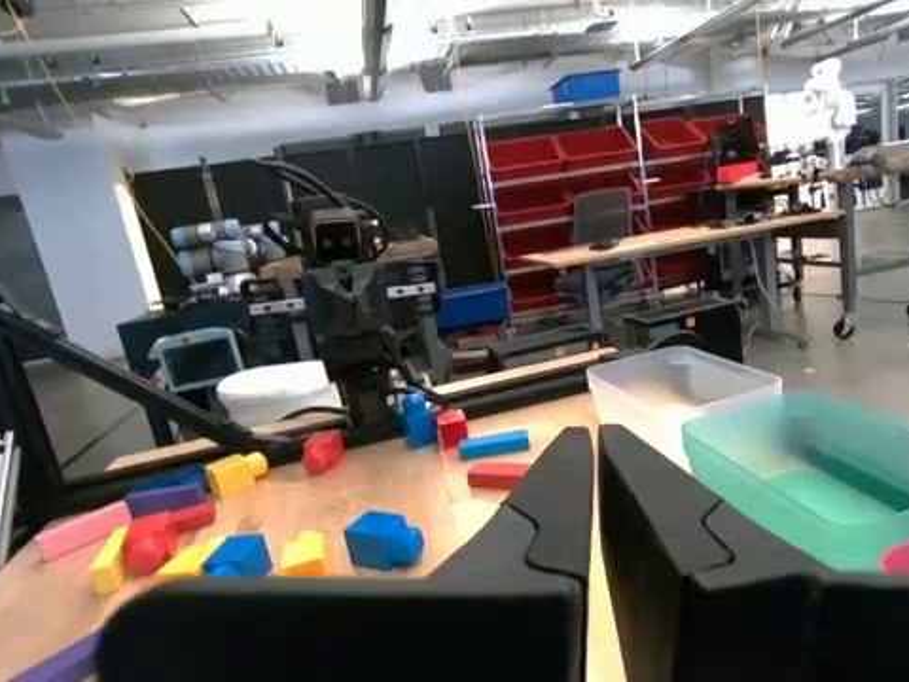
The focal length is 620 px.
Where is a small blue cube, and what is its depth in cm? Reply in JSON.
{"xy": [383, 540], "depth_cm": 46.2}
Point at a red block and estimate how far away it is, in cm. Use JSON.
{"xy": [449, 419], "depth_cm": 69.0}
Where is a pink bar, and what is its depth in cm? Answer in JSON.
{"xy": [93, 527], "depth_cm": 58.9}
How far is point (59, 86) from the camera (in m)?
4.170
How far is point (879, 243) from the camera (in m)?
4.525
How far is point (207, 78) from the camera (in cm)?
447.7
